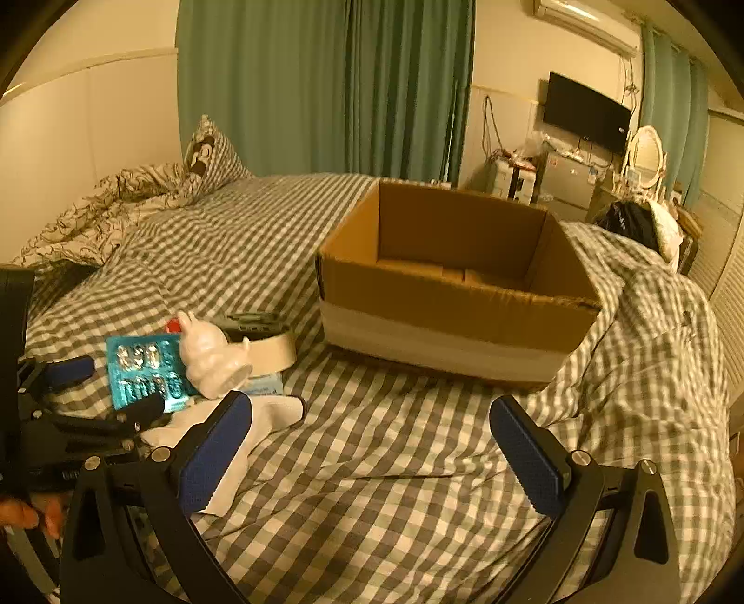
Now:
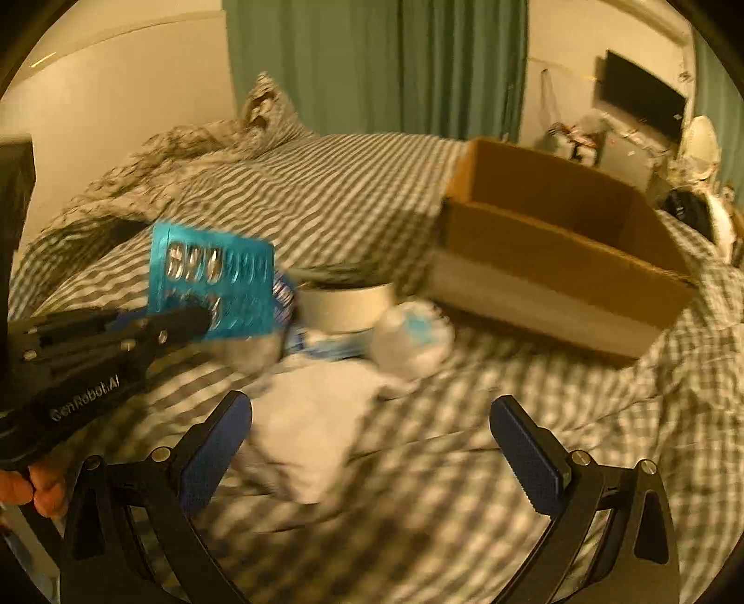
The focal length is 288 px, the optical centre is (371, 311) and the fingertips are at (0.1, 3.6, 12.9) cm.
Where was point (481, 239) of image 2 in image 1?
[351, 291]
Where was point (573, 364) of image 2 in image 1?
[471, 394]
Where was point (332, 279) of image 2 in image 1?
[244, 328]
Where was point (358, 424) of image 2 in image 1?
[260, 455]
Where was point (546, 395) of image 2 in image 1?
[442, 426]
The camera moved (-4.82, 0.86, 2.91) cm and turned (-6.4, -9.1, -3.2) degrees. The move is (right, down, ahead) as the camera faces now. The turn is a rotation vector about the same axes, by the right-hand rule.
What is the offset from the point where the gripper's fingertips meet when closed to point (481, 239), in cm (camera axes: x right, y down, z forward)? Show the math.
In image 1: (351, 291)
Lens distortion: too large to triangulate
Depth by eye ≈ 16.7 cm
Right of the camera ≈ 6.8 cm
Down from the camera ≈ -4.5 cm
Offset = (right, down, depth) - fingertips = (6.8, -4.5, 16.7) - (0.1, 3.6, 12.9) = (6.7, -8.1, 3.8) cm
Would closing now pinch that exact spot? no
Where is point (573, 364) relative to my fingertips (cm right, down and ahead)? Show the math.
In image 1: (471, 394)
Lens distortion: too large to triangulate
Depth by eye ≈ 19.3 cm
Right of the camera ≈ 16.8 cm
Down from the camera ≈ 4.4 cm
Offset = (right, down, depth) - fingertips = (16.8, 4.4, 19.3) - (0.1, 3.6, 12.9) = (16.7, 0.8, 6.4) cm
Would closing now pinch that exact spot? no
